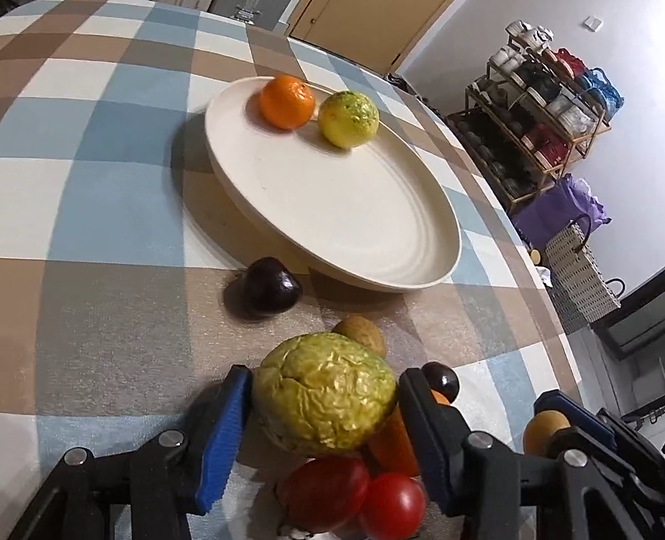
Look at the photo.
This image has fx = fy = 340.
Depth of pixel column 205, row 219 from the viewer in cm? Tell me briefly.

Roughly 16.3 centimetres from the viewpoint.

Depth-wise, pixel column 234, row 397 or pixel column 131, row 145: which comes first? Answer in a sentence.

Pixel column 234, row 397 is nearer the lens.

Pixel column 205, row 219 is how far from pixel column 230, row 254 in cm? Tell me briefly.

Close to 2.4 centimetres.

I'd like to know the distance between pixel column 88, row 284 and pixel column 218, row 469. I need it in cm. Tell me briefly.

approx 9.2 centimetres

Based on this photo, what's the distance between pixel column 386, row 440 and pixel column 234, row 397 in cm? Tell me briefly.

Somewhere around 6.6 centimetres.

Let me know the depth of pixel column 218, row 469. I need it in cm. Tell me briefly.

Roughly 7.4 centimetres from the viewpoint.

